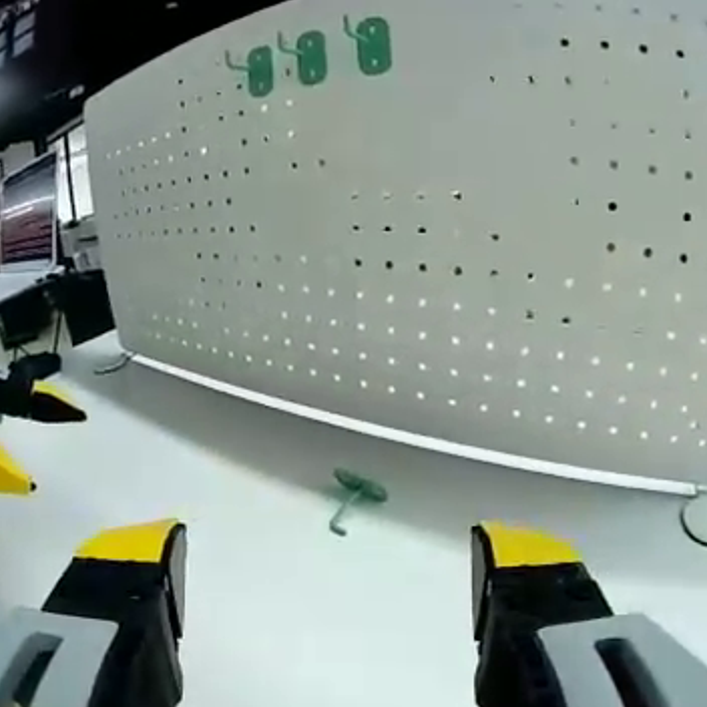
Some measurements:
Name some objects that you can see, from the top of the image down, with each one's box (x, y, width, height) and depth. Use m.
- black monitor: [0, 155, 58, 114]; 0.737 m
- green hook: [329, 468, 59, 68]; 0.294 m

